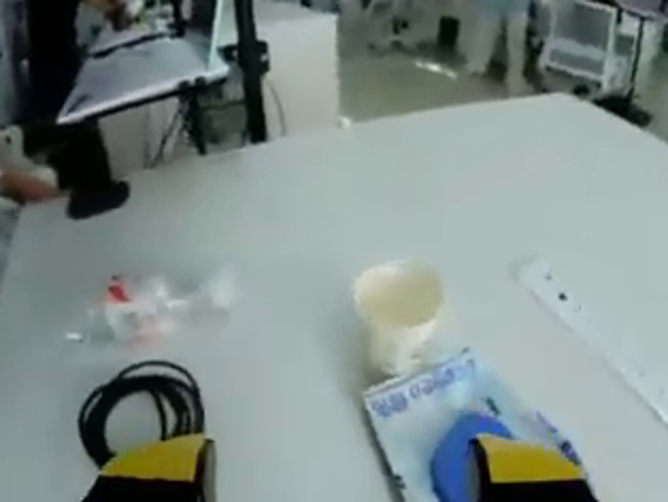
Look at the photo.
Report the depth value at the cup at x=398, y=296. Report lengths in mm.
326 millimeters
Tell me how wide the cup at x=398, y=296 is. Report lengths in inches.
2.0 inches
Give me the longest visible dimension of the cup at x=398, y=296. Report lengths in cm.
8.7 centimeters
